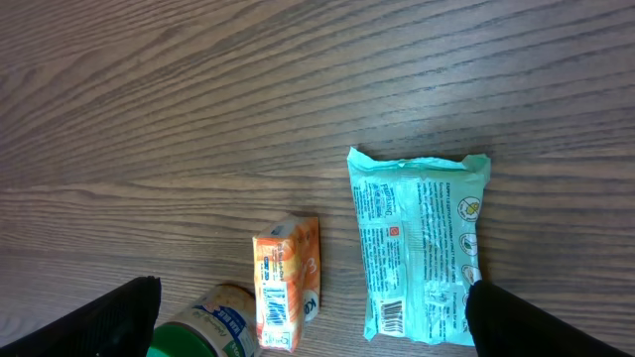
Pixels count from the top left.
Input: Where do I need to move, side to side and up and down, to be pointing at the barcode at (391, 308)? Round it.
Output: right by 0.05 meters, then down by 0.08 meters
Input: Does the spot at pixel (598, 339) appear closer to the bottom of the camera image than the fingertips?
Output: yes
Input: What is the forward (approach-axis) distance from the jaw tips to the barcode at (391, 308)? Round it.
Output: approx. 0.07 meters
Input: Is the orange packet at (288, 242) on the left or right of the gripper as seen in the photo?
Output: left
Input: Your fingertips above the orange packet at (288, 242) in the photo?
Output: no
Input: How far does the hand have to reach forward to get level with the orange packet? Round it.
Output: approx. 0.08 meters
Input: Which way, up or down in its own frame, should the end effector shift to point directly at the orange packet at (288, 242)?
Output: down
